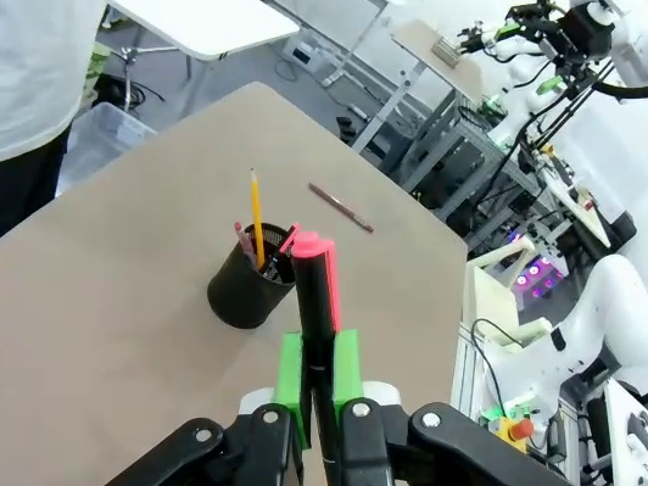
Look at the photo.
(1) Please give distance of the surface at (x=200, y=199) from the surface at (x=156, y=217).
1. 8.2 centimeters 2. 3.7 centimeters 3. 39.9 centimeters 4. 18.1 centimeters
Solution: 1
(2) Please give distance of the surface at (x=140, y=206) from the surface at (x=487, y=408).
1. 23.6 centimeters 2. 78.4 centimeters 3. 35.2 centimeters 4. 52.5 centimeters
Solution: 2
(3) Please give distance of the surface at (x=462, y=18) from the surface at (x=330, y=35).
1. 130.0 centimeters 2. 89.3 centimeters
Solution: 1
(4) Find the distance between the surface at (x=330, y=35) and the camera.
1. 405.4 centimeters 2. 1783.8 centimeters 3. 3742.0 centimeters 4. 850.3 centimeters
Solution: 1
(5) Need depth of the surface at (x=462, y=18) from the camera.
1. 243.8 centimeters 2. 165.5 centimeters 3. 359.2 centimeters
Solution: 3
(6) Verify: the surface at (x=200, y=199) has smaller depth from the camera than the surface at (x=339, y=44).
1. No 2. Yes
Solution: 2
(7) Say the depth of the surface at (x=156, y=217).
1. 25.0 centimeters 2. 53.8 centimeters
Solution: 2
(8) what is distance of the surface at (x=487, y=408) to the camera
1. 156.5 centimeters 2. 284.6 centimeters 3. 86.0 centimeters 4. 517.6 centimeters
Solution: 3
